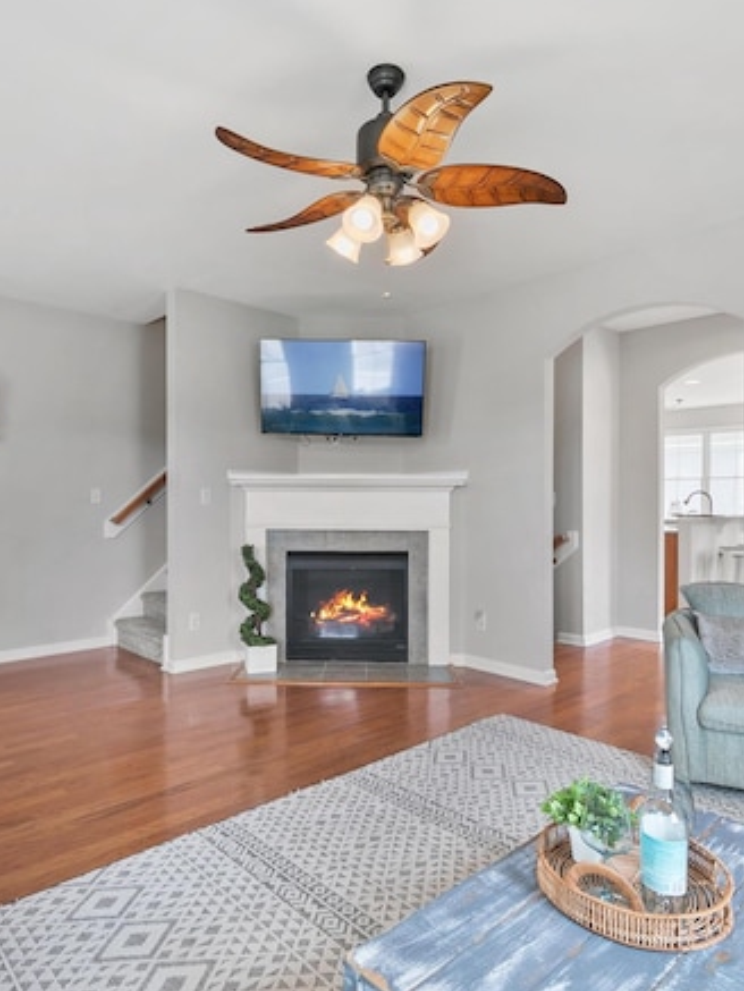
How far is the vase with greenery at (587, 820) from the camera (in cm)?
135.8
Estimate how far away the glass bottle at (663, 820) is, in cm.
125.9
